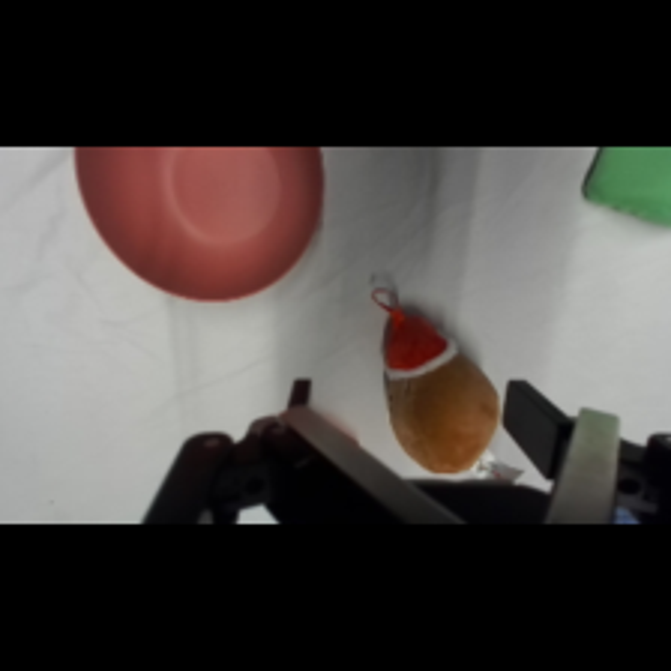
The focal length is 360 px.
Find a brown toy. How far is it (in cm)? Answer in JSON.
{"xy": [438, 402], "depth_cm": 28.7}
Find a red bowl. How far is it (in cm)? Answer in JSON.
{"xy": [199, 217], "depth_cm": 31.4}
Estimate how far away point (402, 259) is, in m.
0.327
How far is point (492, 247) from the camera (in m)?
0.323
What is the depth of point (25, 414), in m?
0.378
